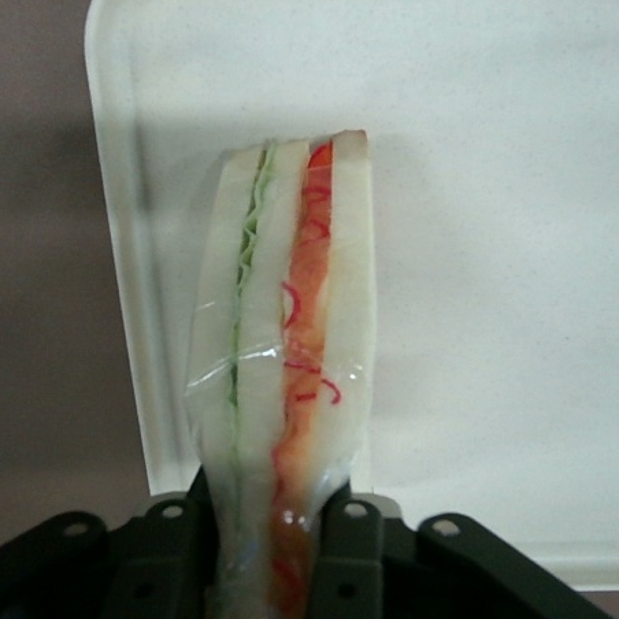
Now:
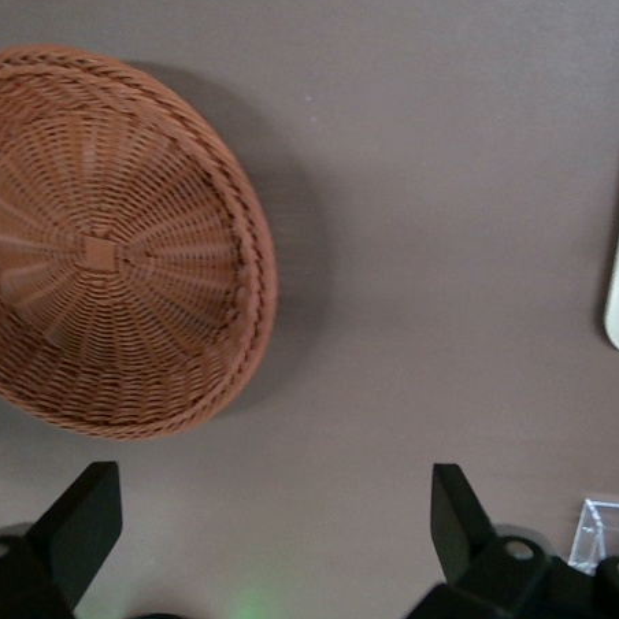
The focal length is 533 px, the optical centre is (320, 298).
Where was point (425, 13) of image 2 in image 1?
out of view
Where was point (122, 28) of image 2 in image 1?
out of view
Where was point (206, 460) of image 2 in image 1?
out of view
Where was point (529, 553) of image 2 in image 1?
on the gripper
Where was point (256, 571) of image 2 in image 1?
out of view
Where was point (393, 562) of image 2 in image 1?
out of view
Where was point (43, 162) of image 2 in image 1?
out of view
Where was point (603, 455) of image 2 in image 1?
out of view
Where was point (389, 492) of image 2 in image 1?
out of view
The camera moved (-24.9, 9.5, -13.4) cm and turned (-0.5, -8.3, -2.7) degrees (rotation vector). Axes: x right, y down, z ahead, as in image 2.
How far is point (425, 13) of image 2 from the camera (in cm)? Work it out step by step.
In image 1: out of view, so can't triangulate
Depth ≈ 33.8 cm
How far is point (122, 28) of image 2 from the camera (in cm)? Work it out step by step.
In image 1: out of view, so can't triangulate
Depth ≈ 36.7 cm
